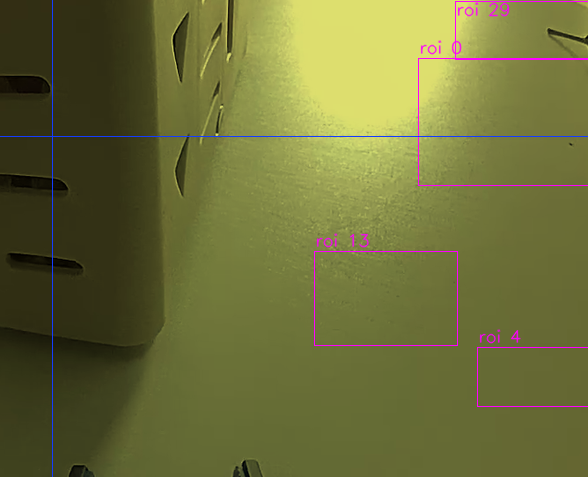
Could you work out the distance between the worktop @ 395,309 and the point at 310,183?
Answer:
6.4 centimeters
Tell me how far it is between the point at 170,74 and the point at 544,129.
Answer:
25.8 centimeters
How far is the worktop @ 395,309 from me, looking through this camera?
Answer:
16.8 centimeters
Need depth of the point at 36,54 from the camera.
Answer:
8.2 centimeters
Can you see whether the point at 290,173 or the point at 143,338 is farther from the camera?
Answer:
the point at 290,173
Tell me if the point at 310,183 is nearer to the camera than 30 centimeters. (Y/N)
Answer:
Y
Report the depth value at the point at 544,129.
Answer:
29.5 centimeters
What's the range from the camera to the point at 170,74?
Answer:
10.7 centimeters
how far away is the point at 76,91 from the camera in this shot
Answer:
8.8 centimeters
